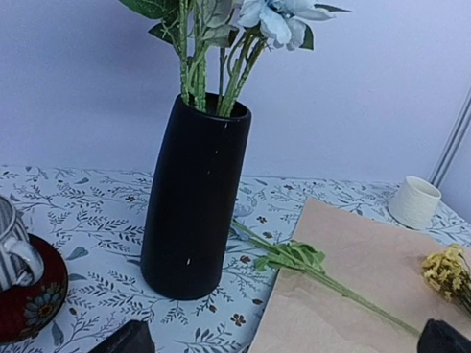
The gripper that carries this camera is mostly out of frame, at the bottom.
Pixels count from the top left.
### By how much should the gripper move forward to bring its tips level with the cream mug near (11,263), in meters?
0.106 meters

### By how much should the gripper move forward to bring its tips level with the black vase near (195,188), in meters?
0.182 meters

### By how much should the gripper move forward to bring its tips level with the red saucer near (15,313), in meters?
0.081 meters

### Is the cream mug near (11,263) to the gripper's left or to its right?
Left

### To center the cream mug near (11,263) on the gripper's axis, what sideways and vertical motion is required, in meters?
Left: 0.257 meters, down: 0.083 meters

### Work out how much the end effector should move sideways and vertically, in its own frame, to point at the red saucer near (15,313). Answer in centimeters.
Left: 26.0 centimeters, down: 12.7 centimeters

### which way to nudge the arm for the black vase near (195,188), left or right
Left

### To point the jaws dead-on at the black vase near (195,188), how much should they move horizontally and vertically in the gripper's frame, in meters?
Left: 0.078 meters, down: 0.040 meters

